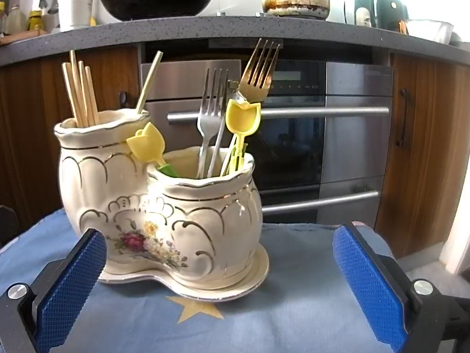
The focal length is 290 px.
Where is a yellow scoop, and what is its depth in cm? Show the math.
Location: (242, 117)
Edge pixels: (243, 102), (243, 159)
Apparent size = 159 − 102 = 57 px
Actual size ≈ 4.1 cm
Depth = focal length × actual size / apparent size = 290 × 4.1 / 57 = 20.9 cm
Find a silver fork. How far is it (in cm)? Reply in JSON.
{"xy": [214, 91], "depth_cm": 25.5}
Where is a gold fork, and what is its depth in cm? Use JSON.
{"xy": [255, 83], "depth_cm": 25.5}
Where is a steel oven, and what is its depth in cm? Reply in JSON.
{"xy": [319, 144], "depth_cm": 62.0}
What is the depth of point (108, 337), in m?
0.17
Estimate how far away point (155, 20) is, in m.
0.48
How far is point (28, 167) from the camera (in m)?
0.55
